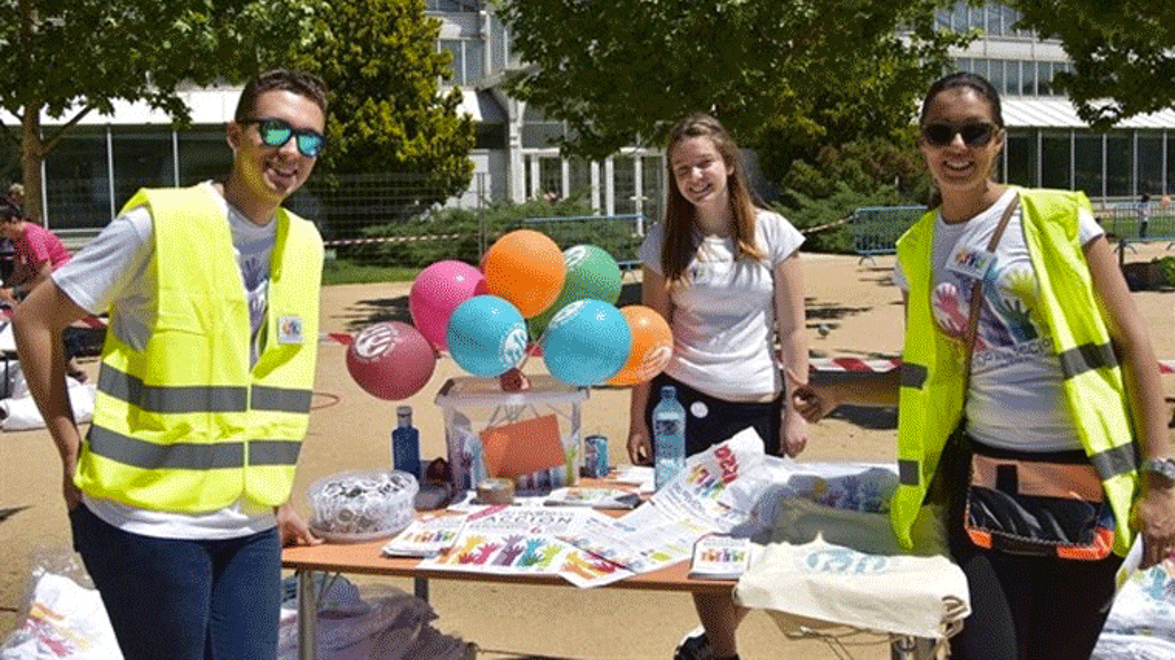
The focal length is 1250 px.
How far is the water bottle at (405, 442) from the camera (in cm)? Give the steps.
Edge pixels: (403, 405), (407, 472)
Real size ≈ 22.9 cm
Size in the image = √((407 − 403)² + (472 − 405)²) = 67 px
Distance = focal length × real size / size in the image = 1250 × 22.9 / 67 = 427.2 cm
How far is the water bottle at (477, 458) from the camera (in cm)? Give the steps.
Edge pixels: (472, 434), (474, 489)
Real size ≈ 18.2 cm
Size in the image = √((474 − 472)² + (489 − 434)²) = 55 px
Distance = focal length × real size / size in the image = 1250 × 18.2 / 55 = 413.6 cm
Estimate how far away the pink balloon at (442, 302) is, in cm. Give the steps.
Edge pixels: (477, 268), (431, 344)
Real size ≈ 30.5 cm
Size in the image = √((477 − 431)² + (344 − 268)²) = 89 px
Distance = focal length × real size / size in the image = 1250 × 30.5 / 89 = 428.4 cm
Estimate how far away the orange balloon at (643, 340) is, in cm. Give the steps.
Edge pixels: (635, 304), (635, 386)
Real size ≈ 27.1 cm
Size in the image = 386 − 304 = 82 px
Distance = focal length × real size / size in the image = 1250 × 27.1 / 82 = 413.1 cm
